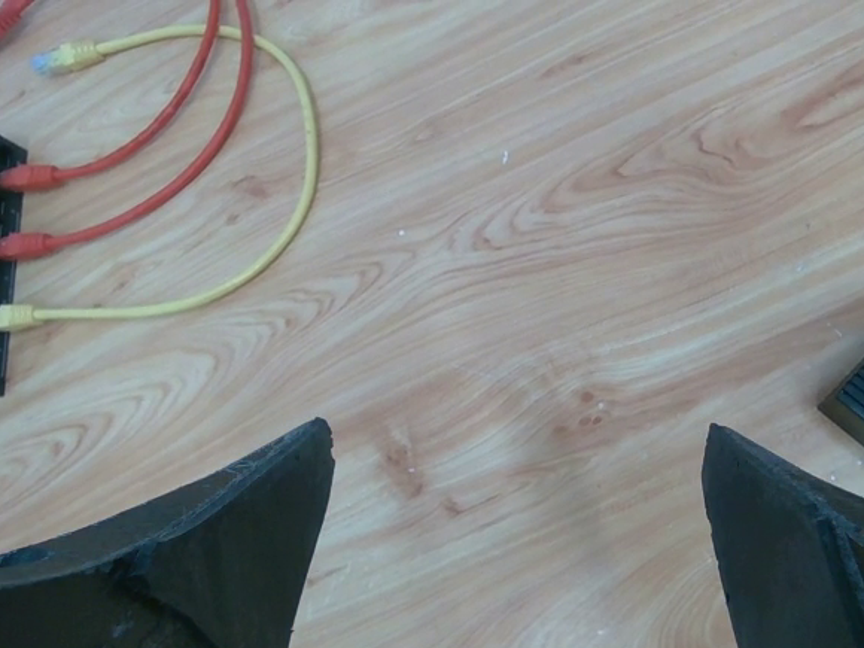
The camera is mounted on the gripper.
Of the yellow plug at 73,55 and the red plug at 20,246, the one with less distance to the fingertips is the red plug.
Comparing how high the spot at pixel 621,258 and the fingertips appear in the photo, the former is higher.
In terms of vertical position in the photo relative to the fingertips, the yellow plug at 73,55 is further up.
